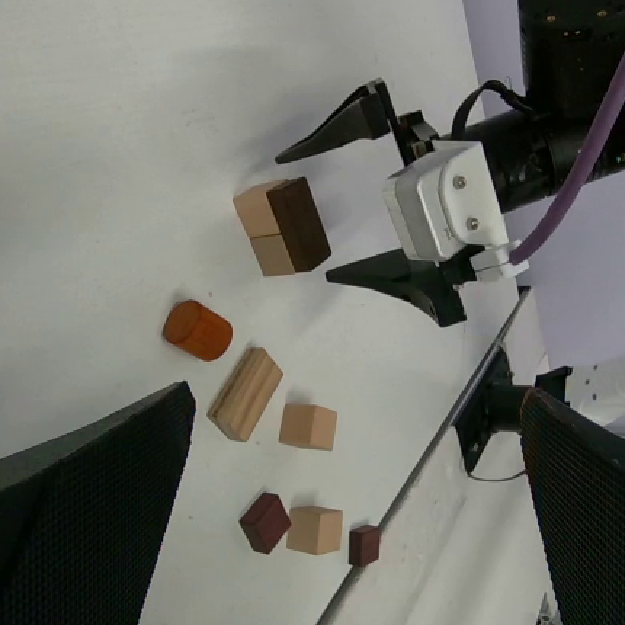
**Is the tan cube at column 308, row 425 too wide to fit in a gripper that opens to 21 mm? (Y/N)**
Y

**Picture-wise, is the tan cube at column 308, row 425 up or down from the small reddish-brown cube at column 266, row 523?**
up

